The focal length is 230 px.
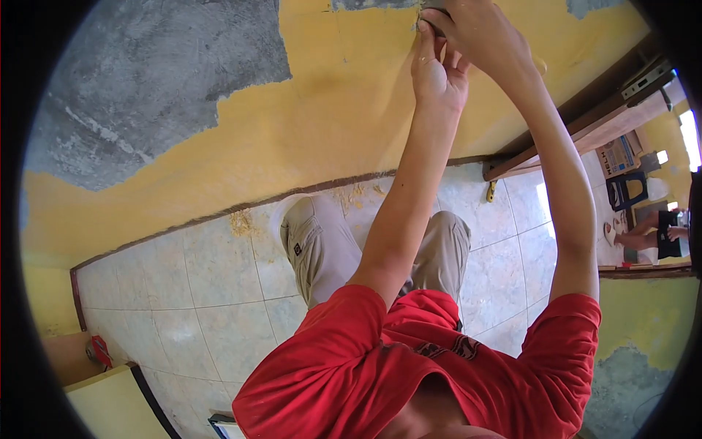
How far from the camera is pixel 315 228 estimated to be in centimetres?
46.2

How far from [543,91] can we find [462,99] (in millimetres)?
105

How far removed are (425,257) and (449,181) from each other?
447 mm

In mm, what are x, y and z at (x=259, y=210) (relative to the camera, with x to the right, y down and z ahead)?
(-437, -44, 873)

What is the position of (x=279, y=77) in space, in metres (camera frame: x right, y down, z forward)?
(-0.119, -0.204, 0.256)

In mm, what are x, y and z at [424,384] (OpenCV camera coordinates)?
(65, 176, 189)

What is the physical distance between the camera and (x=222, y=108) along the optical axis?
271mm

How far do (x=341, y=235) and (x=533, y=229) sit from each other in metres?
1.05

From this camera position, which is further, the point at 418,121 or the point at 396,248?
the point at 396,248

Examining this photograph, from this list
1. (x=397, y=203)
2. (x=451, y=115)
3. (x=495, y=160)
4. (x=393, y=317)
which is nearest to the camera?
(x=451, y=115)

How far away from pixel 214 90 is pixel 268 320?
2.787 feet

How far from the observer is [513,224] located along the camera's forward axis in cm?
92.4

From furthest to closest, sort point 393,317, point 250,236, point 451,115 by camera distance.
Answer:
point 250,236
point 393,317
point 451,115

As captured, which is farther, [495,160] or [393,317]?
[495,160]

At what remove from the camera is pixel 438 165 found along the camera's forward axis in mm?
271

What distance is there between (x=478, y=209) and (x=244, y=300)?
110.4 cm

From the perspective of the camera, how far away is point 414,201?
0.29m

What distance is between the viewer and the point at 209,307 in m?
0.79

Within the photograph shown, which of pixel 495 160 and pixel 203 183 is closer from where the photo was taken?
pixel 203 183

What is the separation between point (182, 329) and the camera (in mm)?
766

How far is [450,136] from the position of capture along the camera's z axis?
9.85 inches

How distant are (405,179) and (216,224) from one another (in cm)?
89.4

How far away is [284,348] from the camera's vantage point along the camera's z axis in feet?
0.68
